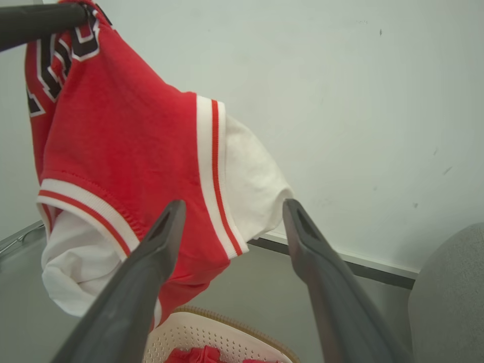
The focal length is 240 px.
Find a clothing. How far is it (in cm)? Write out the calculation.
Location: (142, 145)
Edge pixels: (25, 72), (209, 281)
Span in pixels = √((209 − 25)² + (281 − 72)²) = 278 px
Physical span ≈ 17.8 cm
Distance from the camera = focal length × physical span ÷ span in pixels = 240 × 17.8 ÷ 278 = 15.4 cm
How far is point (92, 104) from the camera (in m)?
0.154
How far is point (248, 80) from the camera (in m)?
0.559
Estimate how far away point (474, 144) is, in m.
0.432
